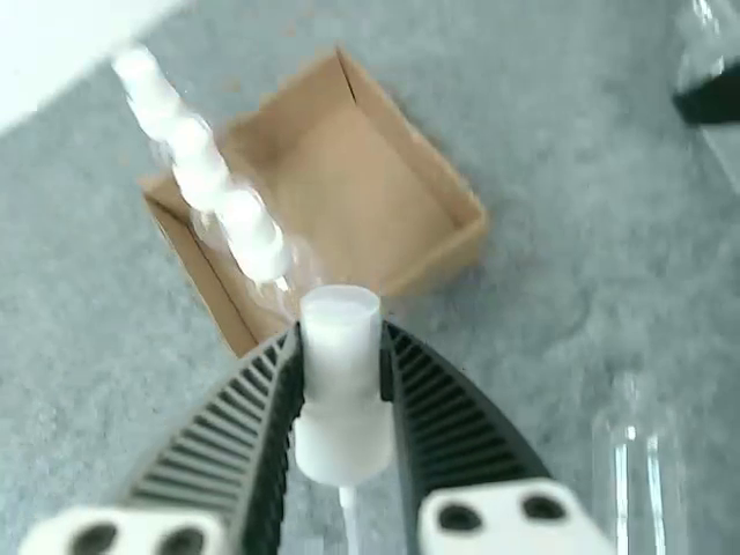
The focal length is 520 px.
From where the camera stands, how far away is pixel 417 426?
0.098 metres

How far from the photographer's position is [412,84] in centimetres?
35.0

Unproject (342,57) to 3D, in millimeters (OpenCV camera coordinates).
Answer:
(-17, -145, 338)

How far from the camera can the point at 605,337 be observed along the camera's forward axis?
0.937 ft

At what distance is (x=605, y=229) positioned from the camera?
0.983 ft

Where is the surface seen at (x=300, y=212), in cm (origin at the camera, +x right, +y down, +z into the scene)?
(-4.6, -4.7, 35.3)

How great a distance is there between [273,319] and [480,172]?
6.41 inches

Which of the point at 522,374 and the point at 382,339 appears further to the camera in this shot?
the point at 522,374

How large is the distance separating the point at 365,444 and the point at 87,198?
35.4cm

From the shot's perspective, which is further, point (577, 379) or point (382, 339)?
point (577, 379)

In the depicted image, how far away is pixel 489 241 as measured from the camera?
31.3 cm

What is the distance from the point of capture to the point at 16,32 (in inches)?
15.46

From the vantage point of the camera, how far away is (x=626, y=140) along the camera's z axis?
309mm

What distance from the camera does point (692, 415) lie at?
267mm

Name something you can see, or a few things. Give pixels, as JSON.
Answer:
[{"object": "capped bottles", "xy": [202, 174]}]

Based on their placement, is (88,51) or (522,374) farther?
(88,51)

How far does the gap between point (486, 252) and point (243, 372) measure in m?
0.223

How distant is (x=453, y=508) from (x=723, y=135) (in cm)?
31.6
